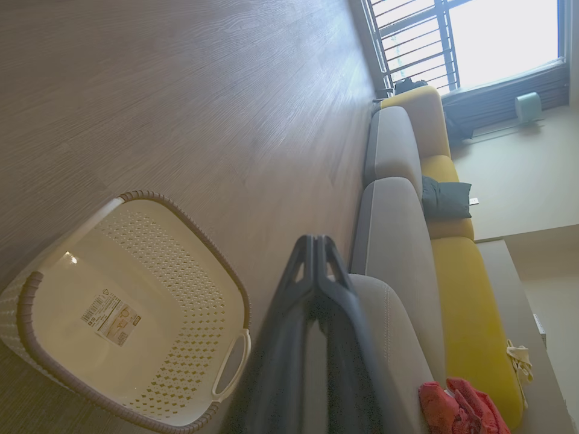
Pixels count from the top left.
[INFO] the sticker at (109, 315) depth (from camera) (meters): 0.438
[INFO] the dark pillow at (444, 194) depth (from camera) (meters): 2.162
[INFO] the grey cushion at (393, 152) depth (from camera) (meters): 2.032
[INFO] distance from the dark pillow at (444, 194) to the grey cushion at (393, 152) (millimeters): 507
